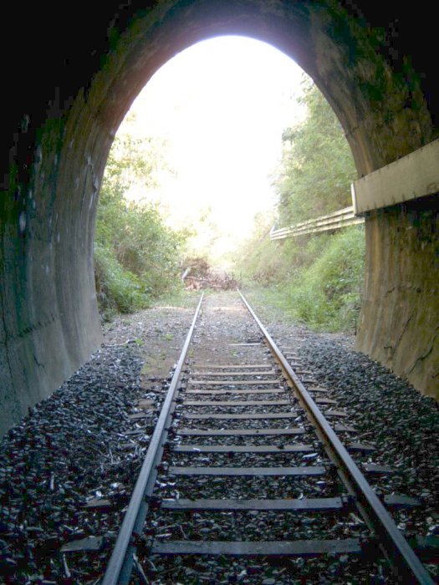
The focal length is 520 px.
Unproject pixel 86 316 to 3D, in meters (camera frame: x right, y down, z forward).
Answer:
(-2.07, 0.37, 8.13)

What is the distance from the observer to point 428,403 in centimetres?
529

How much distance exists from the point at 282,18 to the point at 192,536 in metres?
6.59

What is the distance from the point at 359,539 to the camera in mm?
2914

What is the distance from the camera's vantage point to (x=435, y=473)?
3.83m

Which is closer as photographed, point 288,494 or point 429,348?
point 288,494

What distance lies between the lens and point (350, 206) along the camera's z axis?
14703 mm

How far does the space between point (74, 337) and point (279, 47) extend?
545 cm

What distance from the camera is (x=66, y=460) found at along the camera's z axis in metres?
4.11

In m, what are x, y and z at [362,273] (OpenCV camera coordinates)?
(3.24, -0.43, 11.85)

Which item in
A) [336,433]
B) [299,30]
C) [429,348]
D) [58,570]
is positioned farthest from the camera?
[299,30]

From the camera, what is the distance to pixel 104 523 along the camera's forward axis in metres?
3.16

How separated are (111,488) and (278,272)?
60.9ft

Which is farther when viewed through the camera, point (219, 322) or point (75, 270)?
point (219, 322)

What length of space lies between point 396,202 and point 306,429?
3.10 metres

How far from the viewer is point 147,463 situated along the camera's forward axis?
3869 millimetres

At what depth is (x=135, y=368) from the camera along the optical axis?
7.22 meters

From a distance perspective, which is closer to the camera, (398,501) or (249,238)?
(398,501)

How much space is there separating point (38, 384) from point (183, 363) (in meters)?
2.45

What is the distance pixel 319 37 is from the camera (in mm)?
6875

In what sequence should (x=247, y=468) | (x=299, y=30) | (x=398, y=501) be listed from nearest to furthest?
(x=398, y=501)
(x=247, y=468)
(x=299, y=30)

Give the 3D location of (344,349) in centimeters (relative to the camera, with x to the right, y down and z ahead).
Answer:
(202, 92, 841)

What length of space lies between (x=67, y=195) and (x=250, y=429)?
147 inches
